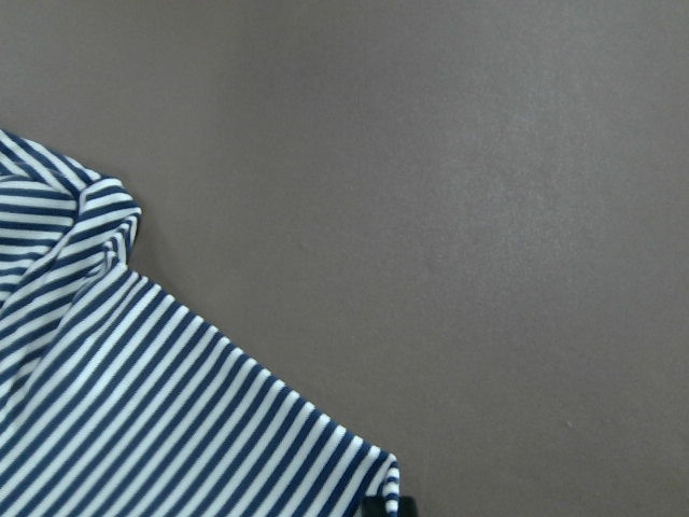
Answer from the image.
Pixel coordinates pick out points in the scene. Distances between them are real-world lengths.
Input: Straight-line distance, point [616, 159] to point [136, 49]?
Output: 8.0 inches
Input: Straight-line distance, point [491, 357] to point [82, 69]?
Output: 8.2 inches
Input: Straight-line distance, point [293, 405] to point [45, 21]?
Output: 8.1 inches
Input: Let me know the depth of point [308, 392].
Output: 6.8 inches
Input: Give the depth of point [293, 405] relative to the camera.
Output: 6.7 inches
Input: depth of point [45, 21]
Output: 8.9 inches
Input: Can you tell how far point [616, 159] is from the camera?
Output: 7.4 inches
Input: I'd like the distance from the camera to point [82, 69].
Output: 8.5 inches
